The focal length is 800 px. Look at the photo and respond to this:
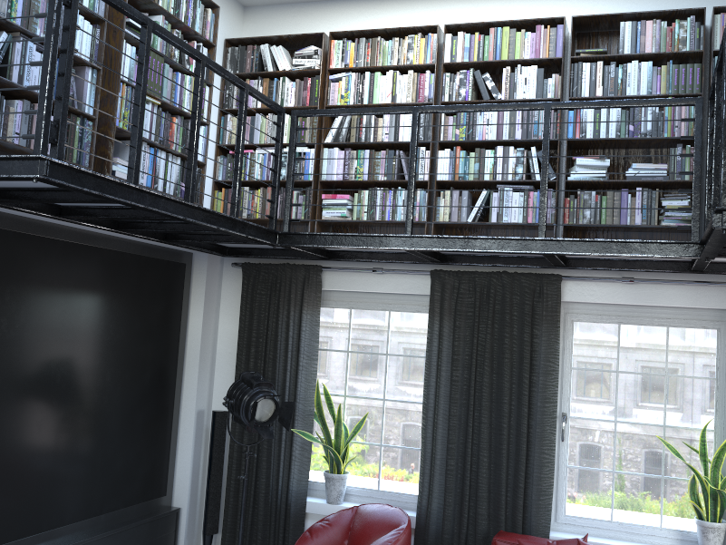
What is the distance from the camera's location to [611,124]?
5355 millimetres

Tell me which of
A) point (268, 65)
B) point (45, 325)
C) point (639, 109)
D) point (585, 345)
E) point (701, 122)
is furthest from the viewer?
point (268, 65)

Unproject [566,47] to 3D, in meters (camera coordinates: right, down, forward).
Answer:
(1.43, -1.58, 5.61)

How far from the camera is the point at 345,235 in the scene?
5.18 meters

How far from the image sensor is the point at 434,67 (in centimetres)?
585

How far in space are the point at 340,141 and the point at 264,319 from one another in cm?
151

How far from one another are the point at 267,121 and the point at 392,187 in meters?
1.12

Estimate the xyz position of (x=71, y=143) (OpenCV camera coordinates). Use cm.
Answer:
(-159, -70, 440)

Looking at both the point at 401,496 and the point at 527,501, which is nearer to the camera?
the point at 527,501

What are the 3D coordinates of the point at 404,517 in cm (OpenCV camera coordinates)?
(28, 164, 541)

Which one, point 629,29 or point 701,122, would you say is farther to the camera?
point 629,29

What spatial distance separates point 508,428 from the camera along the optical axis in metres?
5.54

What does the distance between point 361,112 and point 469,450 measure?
2.43 metres

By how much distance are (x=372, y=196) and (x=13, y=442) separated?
2861 millimetres

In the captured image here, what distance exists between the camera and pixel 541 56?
5559 mm

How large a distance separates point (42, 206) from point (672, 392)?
13.7 ft

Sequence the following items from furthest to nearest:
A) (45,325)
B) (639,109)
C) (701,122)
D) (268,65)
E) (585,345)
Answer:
1. (268,65)
2. (585,345)
3. (639,109)
4. (45,325)
5. (701,122)

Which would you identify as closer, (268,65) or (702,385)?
(702,385)

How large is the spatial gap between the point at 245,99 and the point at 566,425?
311cm

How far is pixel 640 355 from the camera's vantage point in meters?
5.54

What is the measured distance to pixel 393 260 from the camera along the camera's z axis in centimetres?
597

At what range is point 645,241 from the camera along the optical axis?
455cm

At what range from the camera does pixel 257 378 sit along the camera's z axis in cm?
553
